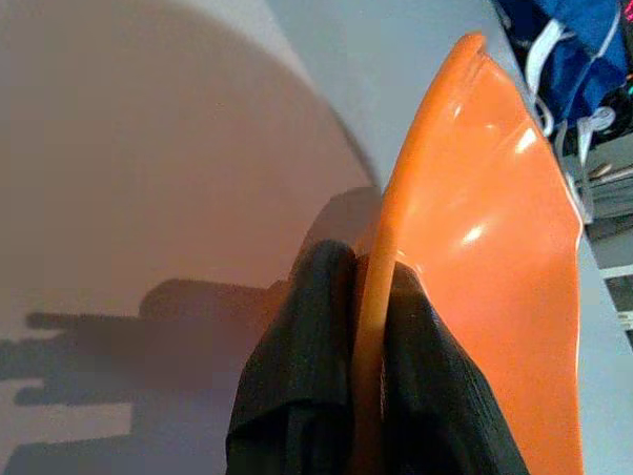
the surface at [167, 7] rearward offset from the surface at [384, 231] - 6.0 centimeters
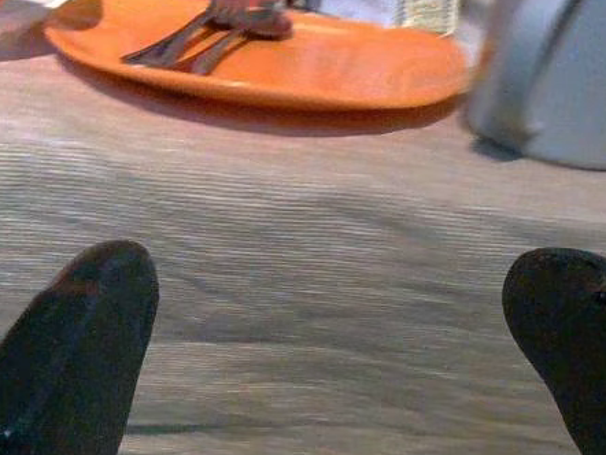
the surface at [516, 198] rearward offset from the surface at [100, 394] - 11.5 centimeters
